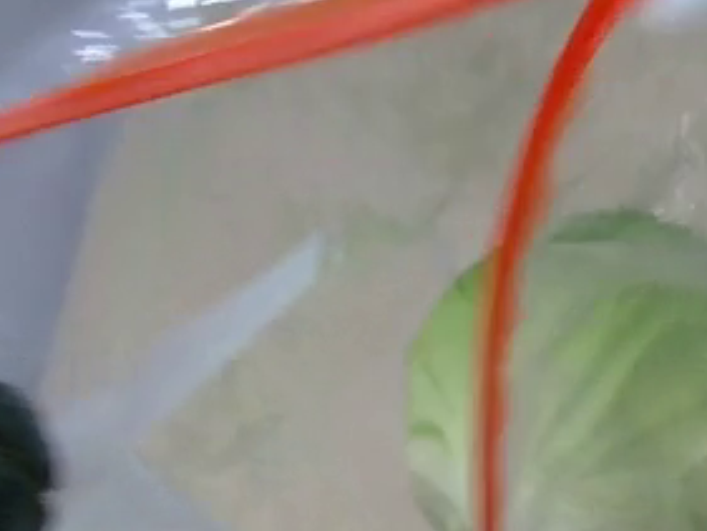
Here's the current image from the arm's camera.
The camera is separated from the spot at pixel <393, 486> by 15.6 inches.
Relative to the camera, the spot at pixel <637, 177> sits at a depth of 13.2 inches.
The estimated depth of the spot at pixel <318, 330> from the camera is 17.8 inches.
